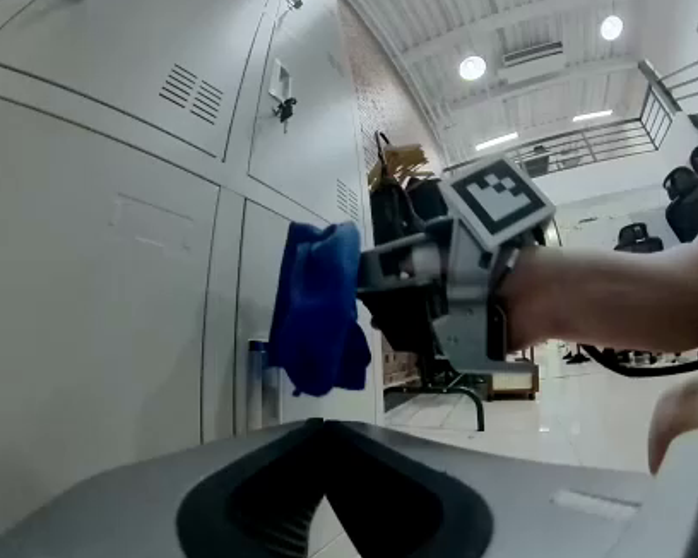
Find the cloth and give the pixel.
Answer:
[317, 307]

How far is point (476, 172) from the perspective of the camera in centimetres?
18.2

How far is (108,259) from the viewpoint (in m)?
0.136

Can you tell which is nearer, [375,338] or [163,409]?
[163,409]

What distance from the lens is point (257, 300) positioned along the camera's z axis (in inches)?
9.60

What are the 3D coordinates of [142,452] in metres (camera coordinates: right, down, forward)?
(-0.142, 0.120, 0.123)

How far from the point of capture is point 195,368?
0.175 metres

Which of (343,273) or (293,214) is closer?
(343,273)

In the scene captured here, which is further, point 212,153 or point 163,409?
point 212,153

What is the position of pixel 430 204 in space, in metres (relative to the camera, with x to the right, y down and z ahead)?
(0.428, -0.393, 1.327)

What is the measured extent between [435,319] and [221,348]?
0.178 m

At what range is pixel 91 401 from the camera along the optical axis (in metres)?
0.106

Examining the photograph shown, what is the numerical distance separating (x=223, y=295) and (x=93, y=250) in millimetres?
110

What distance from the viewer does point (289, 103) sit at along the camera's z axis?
0.311 metres

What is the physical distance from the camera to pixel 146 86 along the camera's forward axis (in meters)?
0.171

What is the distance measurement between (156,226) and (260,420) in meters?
0.195

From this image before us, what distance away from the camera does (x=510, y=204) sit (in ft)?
0.547

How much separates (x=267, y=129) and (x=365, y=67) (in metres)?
2.917
